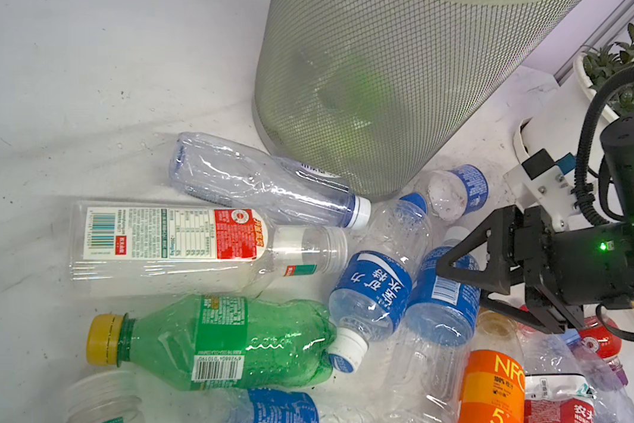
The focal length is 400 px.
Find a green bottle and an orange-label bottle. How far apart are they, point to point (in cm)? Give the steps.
Green bottle: pixel (223, 341), depth ≈ 26.3 cm
Orange-label bottle: pixel (492, 394), depth ≈ 31.3 cm
Offset across the image ≈ 20.0 cm
Depth offset = 31.3 − 26.3 = 5.0 cm
Straight-line distance = √(offset across the image² + depth offset²) = √(20.0² + 5.0²) = 20.6 cm
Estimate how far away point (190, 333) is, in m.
0.260
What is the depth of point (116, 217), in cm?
27.0
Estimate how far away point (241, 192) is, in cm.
37.0
